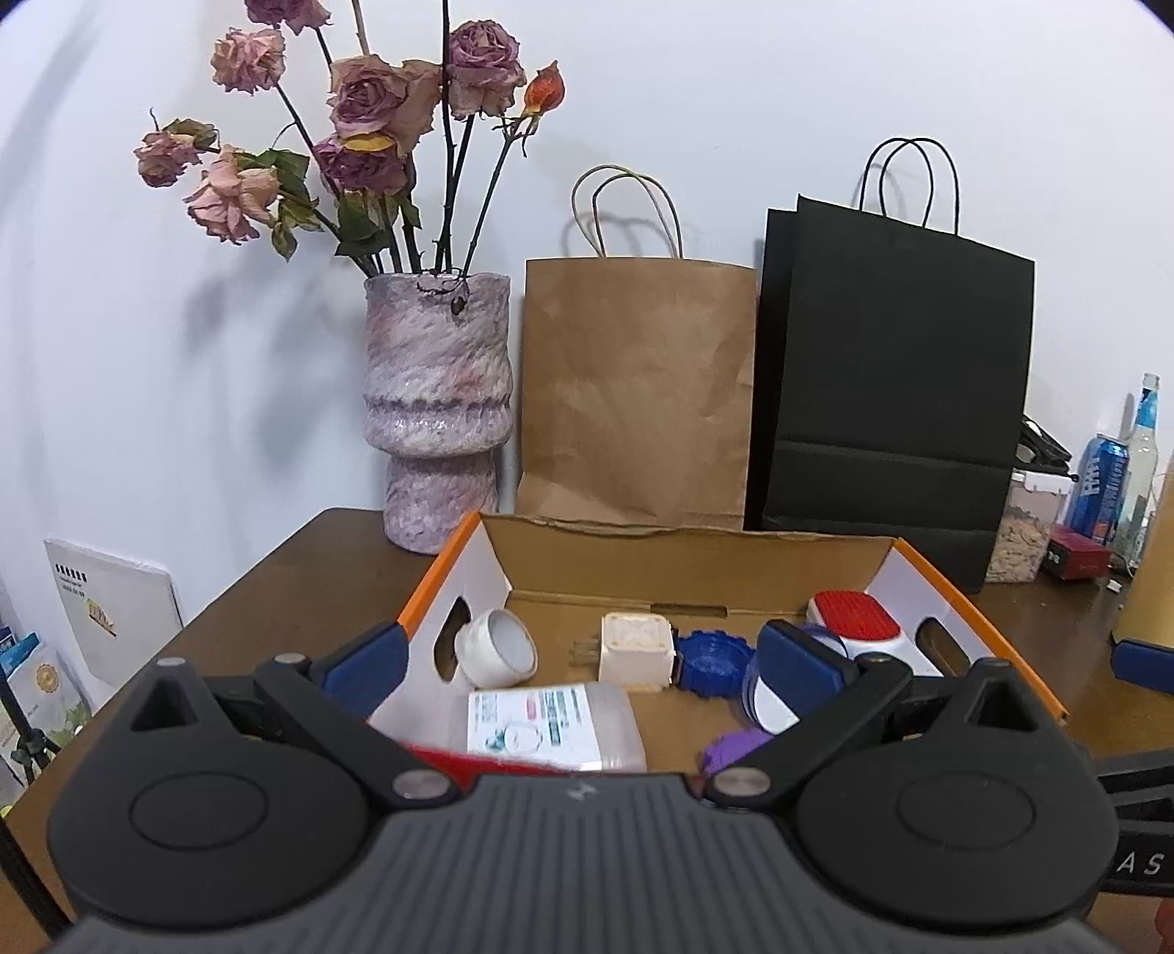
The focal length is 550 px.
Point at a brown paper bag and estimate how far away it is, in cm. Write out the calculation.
Location: (637, 352)
Endpoints: (522, 338), (752, 352)
Span in the image = √((752 - 522)² + (352 - 338)²) = 230 px
Physical span ≈ 20.3 cm
Distance from the camera = focal length · physical span / span in the image = 550 · 20.3 / 230 = 48.5 cm
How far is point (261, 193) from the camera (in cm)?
29.6
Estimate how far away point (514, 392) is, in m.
0.51
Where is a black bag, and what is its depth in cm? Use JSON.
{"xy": [894, 332], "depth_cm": 38.0}
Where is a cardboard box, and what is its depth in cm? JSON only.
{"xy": [560, 574], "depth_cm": 40.0}
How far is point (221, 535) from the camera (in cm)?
62.0
